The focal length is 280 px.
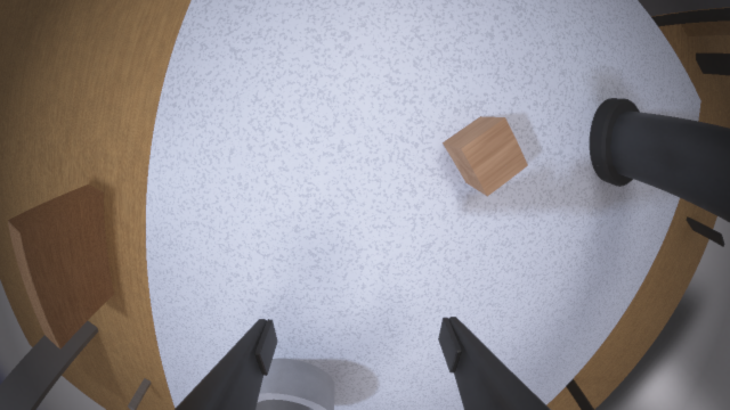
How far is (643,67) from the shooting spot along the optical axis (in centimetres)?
17.2

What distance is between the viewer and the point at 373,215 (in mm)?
211

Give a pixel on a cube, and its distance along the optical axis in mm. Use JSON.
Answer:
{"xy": [486, 154], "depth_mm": 161}

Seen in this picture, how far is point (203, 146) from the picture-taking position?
0.186m

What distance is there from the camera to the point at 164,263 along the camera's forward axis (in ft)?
0.711

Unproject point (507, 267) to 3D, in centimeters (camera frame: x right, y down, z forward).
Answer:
(13.5, 5.9, 23.4)

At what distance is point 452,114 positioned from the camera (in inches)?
7.45

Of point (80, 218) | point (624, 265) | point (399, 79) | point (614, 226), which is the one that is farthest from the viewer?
point (80, 218)

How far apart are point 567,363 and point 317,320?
0.405 meters

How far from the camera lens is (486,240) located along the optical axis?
0.223 m

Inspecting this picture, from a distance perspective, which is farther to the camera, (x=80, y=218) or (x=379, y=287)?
(x=80, y=218)

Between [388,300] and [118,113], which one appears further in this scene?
[118,113]

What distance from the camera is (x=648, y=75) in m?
0.175

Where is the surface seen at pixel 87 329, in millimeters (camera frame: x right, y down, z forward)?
(-2239, 1007, 1239)

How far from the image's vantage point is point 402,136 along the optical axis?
193 mm

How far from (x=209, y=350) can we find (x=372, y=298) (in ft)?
0.676

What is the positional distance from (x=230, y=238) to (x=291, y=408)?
0.233 metres

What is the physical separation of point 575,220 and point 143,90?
4.899 ft
